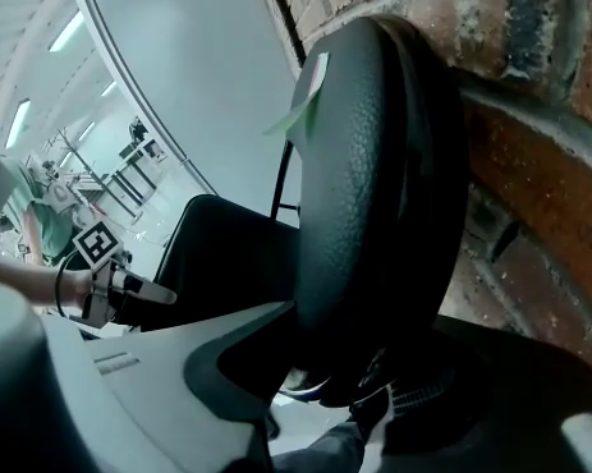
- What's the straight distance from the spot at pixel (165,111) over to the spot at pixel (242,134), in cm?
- 28cm
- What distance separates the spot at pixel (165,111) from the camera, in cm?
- 55cm
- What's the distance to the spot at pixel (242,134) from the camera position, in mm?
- 646mm
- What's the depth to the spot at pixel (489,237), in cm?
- 9cm
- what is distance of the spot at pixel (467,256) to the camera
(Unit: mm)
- 123mm
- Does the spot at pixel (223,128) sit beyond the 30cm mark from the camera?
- Yep
